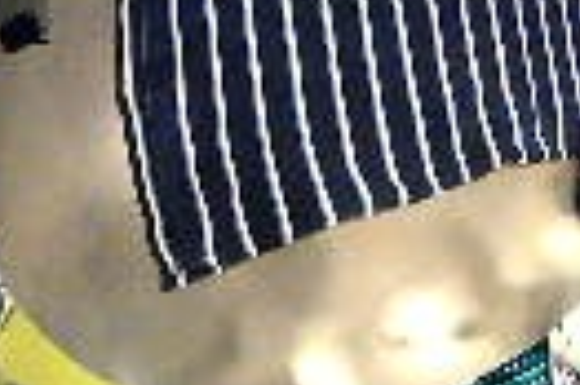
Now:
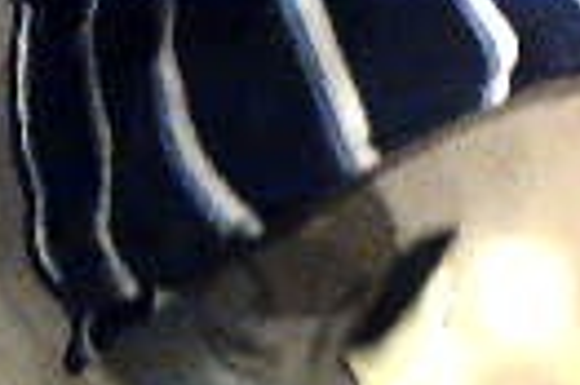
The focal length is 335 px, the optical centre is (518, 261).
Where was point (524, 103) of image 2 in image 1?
[343, 224]
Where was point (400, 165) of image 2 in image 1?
[300, 241]
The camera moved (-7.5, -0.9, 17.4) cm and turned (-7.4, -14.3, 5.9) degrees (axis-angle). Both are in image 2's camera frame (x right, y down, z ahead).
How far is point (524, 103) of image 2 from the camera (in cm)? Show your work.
Same point in image 1: (343, 224)
Lens distortion: too large to triangulate
Depth by eye ≈ 7.9 cm
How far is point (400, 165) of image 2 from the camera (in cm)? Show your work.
Same point in image 1: (300, 241)
Lens distortion: too large to triangulate
Depth by eye ≈ 7.2 cm
